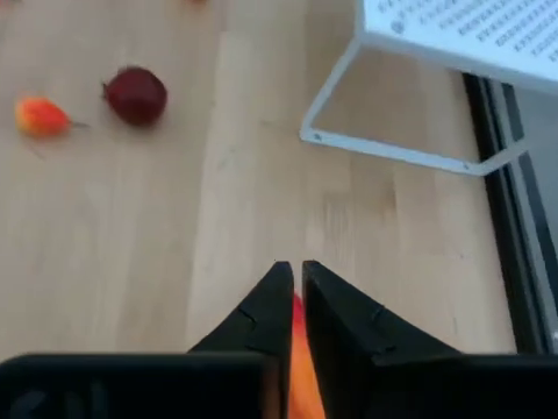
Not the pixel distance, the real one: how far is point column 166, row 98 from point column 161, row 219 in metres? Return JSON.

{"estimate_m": 0.101}

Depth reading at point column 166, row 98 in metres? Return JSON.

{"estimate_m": 0.308}

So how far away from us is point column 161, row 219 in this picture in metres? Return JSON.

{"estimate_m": 0.297}

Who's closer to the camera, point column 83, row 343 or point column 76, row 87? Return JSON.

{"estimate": "point column 83, row 343"}

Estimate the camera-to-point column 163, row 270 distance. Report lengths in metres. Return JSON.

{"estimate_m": 0.284}

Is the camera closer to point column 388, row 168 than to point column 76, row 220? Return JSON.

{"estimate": false}

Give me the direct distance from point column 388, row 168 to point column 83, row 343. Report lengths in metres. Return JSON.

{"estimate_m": 0.310}

